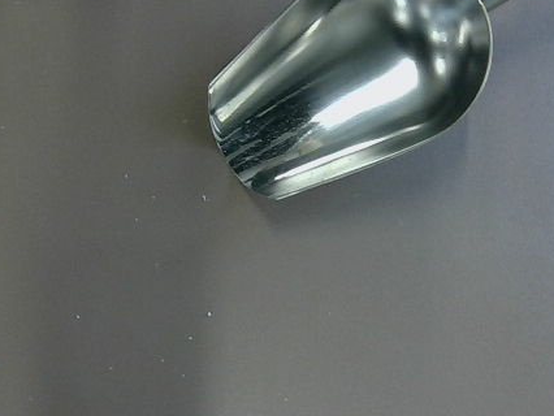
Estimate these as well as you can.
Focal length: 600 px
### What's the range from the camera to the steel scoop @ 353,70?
305 millimetres

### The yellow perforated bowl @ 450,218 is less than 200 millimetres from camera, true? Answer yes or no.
I don't see any yellow perforated bowl in this image.

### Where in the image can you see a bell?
There isn't a bell in this view.

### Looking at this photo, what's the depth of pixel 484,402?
321 millimetres

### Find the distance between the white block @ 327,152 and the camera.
This image doesn't seem to have a white block in it.

